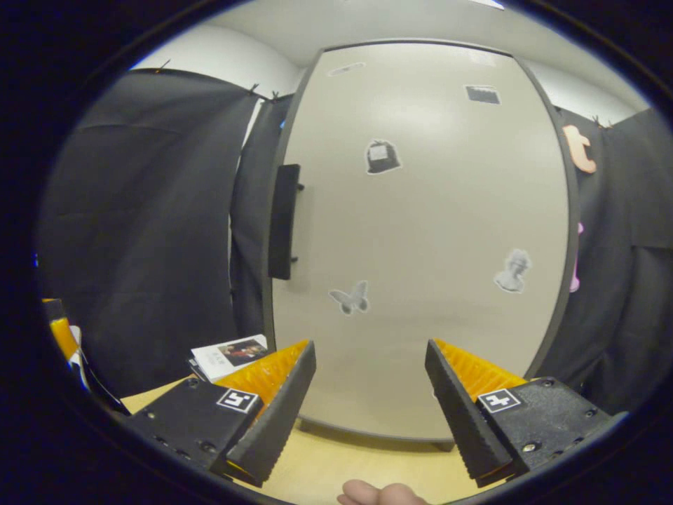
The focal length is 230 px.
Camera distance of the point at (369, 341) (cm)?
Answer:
approx. 25.1 centimetres
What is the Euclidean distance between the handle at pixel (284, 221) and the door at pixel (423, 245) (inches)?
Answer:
approx. 6.0 inches
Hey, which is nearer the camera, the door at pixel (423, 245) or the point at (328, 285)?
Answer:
the door at pixel (423, 245)
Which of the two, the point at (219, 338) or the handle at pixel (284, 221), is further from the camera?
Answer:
the point at (219, 338)
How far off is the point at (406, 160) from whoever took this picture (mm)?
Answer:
approx. 218 millimetres
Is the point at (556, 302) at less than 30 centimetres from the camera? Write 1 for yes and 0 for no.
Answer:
1
